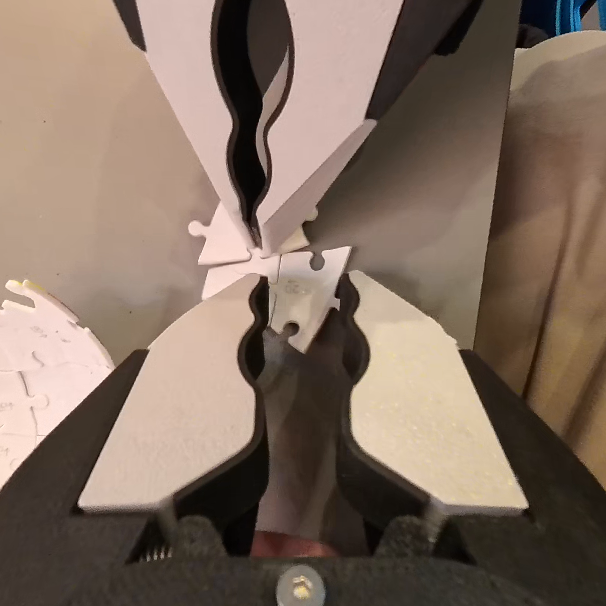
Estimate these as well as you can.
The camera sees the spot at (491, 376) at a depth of 8 centimetres.
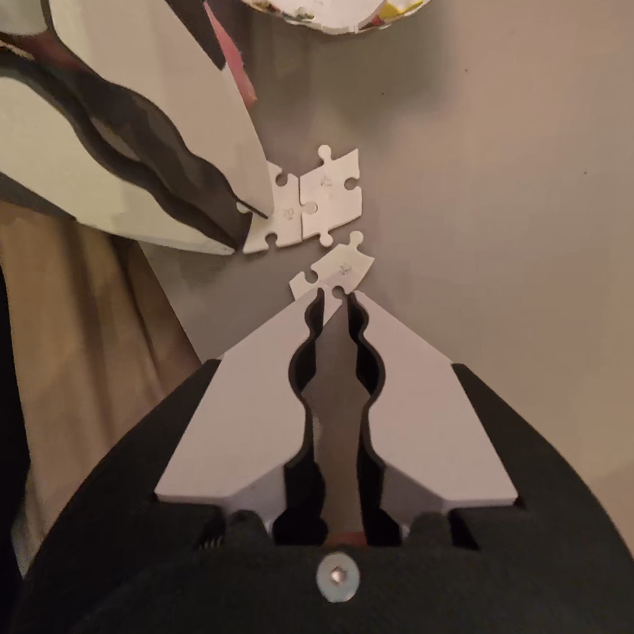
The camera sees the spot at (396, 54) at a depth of 16 centimetres.
